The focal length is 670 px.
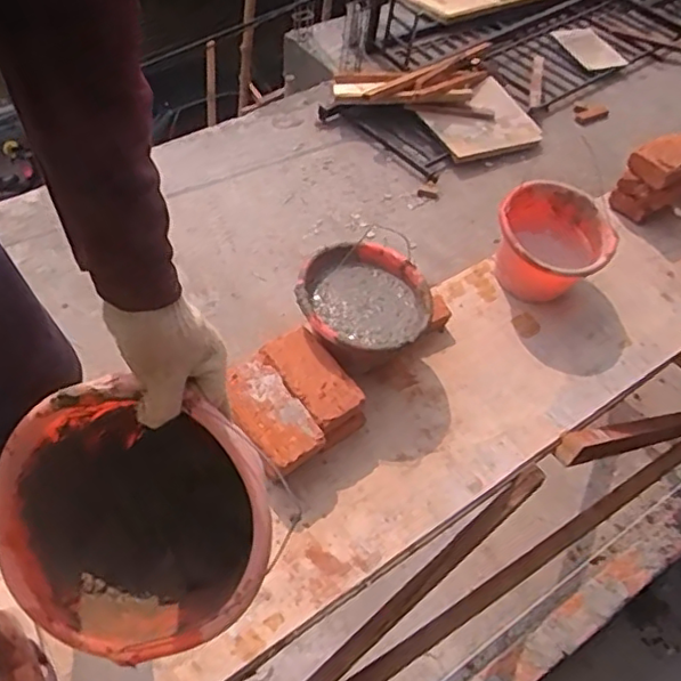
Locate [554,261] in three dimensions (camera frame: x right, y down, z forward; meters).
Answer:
(0.399, -0.147, 1.294)

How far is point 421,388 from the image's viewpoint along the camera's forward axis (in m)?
1.295

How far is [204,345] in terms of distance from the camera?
50.6 cm

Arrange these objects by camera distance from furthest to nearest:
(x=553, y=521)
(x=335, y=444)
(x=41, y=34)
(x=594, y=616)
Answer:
(x=553, y=521) → (x=594, y=616) → (x=335, y=444) → (x=41, y=34)

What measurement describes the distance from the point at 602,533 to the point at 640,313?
1.194 metres

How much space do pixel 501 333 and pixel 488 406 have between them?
0.618 ft

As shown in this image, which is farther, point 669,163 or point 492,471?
point 669,163

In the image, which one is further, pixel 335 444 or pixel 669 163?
pixel 669 163

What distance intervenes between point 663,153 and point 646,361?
1.547 ft

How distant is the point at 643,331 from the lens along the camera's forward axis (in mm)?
1477

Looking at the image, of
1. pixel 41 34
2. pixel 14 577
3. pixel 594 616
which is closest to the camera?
pixel 41 34

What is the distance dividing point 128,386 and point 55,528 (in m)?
0.189

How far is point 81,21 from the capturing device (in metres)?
0.356

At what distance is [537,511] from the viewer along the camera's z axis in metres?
2.409

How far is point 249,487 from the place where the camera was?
1.731ft

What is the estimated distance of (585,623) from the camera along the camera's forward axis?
6.493 feet

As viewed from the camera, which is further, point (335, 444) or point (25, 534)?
point (335, 444)

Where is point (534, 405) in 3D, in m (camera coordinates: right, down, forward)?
(0.365, 0.124, 1.306)

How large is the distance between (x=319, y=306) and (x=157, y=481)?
2.020 ft

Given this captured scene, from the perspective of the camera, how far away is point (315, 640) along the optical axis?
2145 mm

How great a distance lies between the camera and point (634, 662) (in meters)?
2.200

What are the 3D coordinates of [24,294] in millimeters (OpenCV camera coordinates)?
(-303, -43, 620)

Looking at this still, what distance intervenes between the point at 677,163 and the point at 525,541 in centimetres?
142.2
